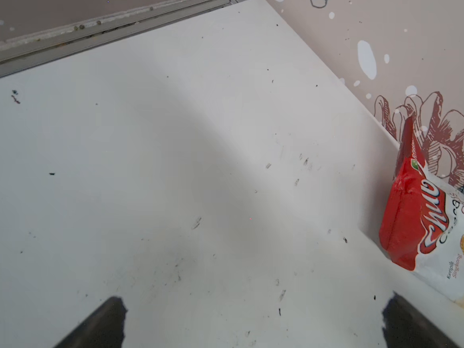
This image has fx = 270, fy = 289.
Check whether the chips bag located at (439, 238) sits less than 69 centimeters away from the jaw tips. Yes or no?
yes
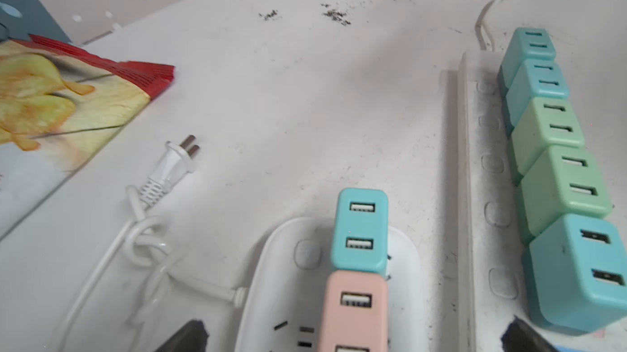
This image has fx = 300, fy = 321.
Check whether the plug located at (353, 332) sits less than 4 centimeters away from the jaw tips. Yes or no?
yes
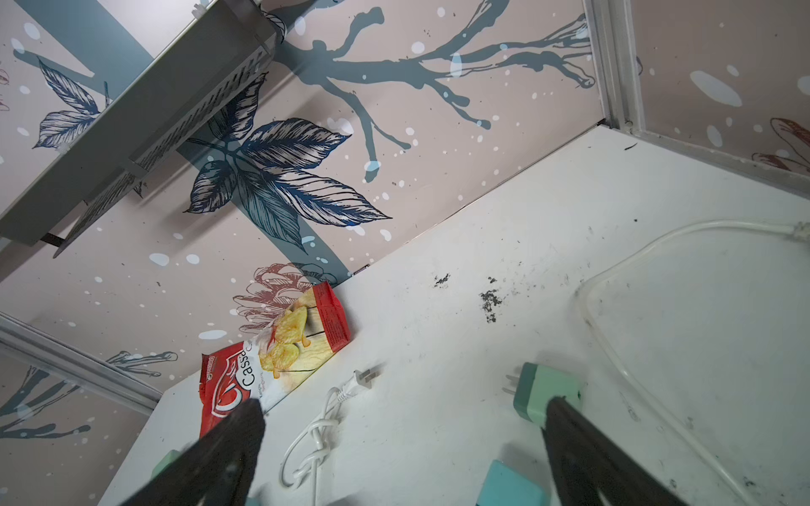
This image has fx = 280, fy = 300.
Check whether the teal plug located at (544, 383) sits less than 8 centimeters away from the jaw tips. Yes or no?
no
